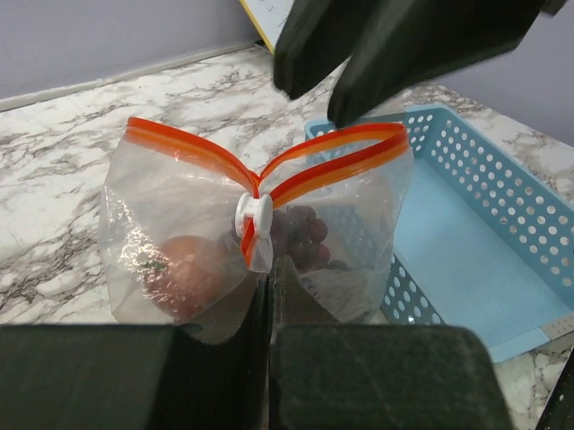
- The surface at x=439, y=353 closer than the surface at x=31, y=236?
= yes
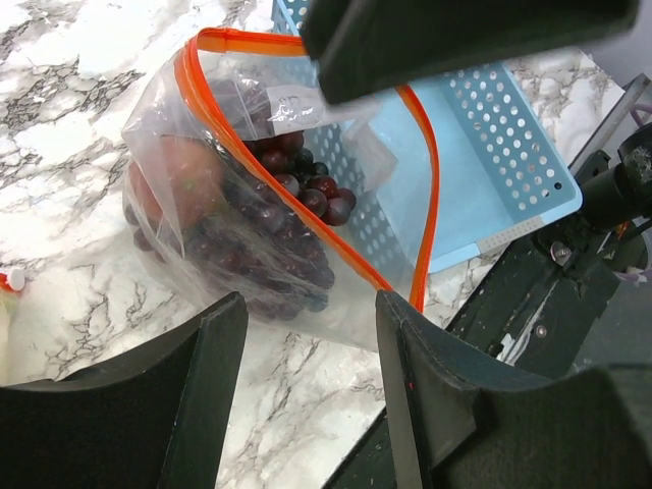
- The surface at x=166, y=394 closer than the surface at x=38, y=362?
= yes
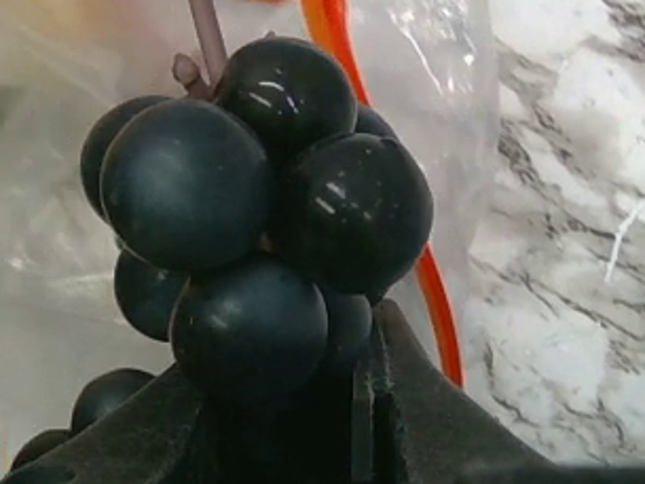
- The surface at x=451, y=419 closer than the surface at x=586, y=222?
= yes
